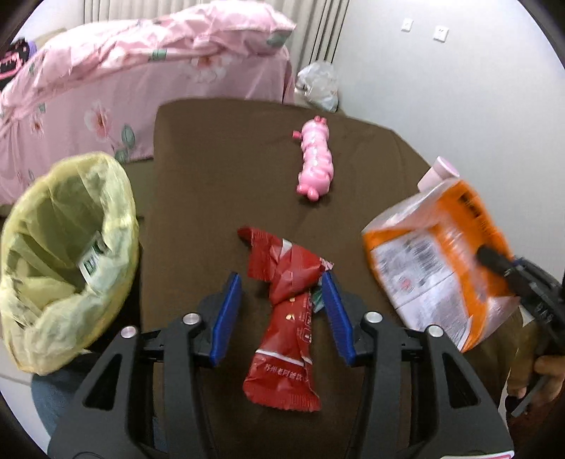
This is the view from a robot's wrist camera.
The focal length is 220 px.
line length the brown table seen at (218,158) to the pink toy seen at (315,162): 10.3 centimetres
the pink bed seen at (141,71) ↔ the crumpled red snack wrapper seen at (282,300) distance: 52.2 centimetres
relative depth the pink toy seen at (315,162) wrt the crumpled red snack wrapper seen at (282,300): 10.0 centimetres
the point at (386,126) z-depth: 109.3 centimetres
the point at (443,123) z-depth: 67.5 centimetres
spatial distance the point at (354,343) to the point at (167,58): 52.8 centimetres
